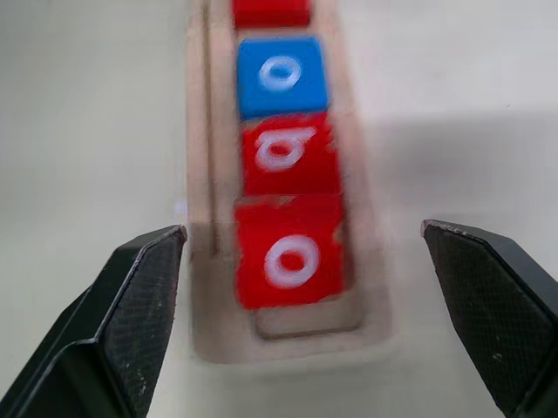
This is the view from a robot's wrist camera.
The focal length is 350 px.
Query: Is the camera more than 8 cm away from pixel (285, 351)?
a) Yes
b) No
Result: a) Yes
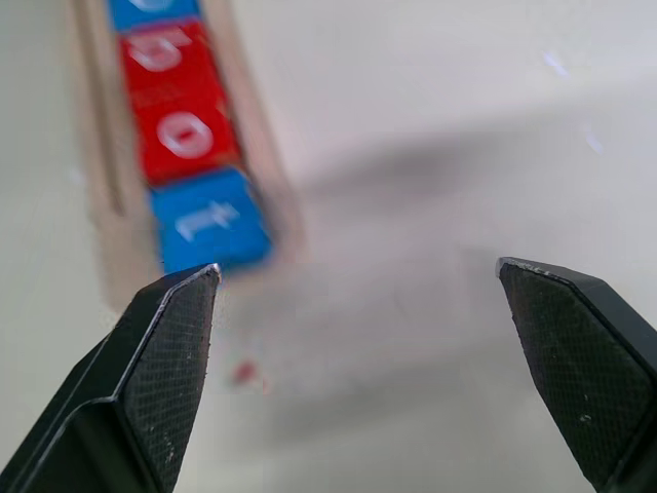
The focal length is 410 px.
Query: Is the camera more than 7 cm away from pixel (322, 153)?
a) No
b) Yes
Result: b) Yes
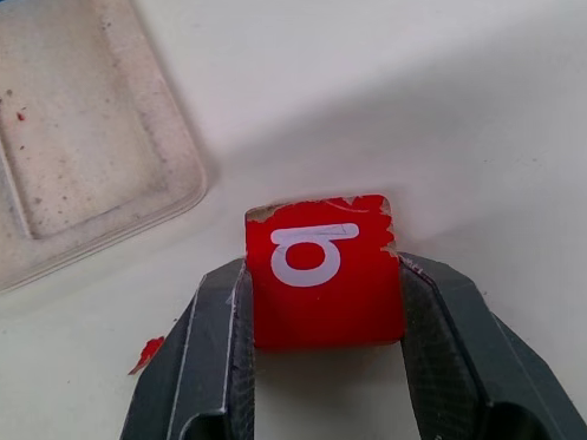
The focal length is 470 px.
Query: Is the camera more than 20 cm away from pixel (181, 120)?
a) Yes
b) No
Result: b) No
